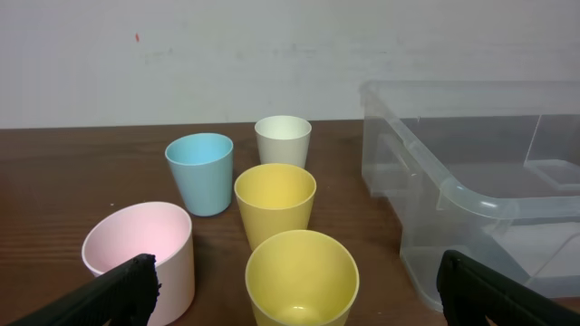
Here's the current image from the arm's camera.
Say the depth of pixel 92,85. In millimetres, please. 535
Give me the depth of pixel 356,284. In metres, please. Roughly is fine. 0.19
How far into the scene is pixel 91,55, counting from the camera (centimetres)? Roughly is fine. 51
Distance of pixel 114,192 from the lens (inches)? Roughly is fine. 16
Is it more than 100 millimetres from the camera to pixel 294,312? yes
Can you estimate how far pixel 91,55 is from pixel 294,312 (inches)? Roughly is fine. 21
